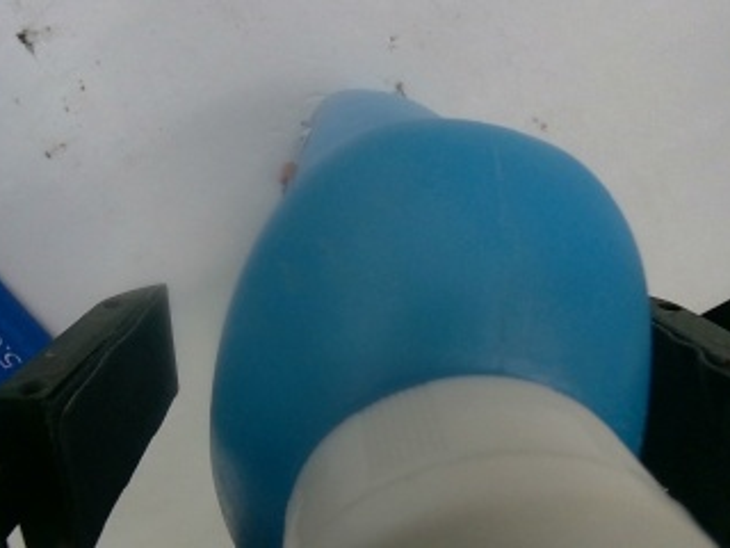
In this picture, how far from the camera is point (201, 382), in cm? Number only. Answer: 23.4
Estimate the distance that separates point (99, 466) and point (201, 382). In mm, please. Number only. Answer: 171
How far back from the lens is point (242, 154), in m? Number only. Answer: 0.200
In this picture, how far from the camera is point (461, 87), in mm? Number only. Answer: 200
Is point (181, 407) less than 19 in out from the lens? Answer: yes
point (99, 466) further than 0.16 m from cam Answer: no
